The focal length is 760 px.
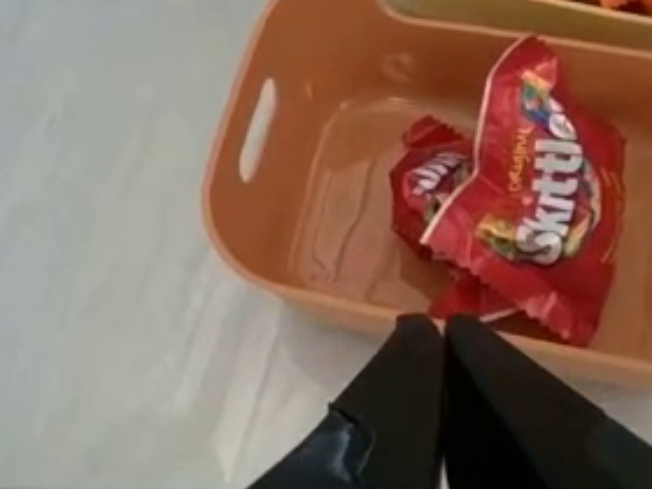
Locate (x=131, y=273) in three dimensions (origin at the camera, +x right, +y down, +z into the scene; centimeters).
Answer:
(-6.5, 1.0, 25.6)

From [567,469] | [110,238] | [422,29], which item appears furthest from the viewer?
[110,238]

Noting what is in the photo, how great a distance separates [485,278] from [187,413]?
0.334 ft

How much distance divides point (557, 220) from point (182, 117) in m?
0.142

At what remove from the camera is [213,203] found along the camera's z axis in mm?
194

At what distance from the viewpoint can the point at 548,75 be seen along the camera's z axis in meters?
0.211

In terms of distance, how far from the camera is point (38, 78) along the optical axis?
29.1 cm

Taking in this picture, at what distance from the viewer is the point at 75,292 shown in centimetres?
25.6

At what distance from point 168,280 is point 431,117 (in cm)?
10.4

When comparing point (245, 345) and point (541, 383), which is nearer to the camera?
point (541, 383)

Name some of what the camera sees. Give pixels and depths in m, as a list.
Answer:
- orange tray (292, 194): 0.243 m

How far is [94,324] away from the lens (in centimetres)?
25.1

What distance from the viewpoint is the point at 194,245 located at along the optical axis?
10.14 inches

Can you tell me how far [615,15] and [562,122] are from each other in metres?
0.043

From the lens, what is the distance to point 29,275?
26.0 cm

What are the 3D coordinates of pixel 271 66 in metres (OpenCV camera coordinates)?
(-0.016, -0.053, 0.223)

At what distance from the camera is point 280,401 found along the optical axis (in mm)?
235

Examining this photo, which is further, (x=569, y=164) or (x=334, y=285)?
(x=334, y=285)
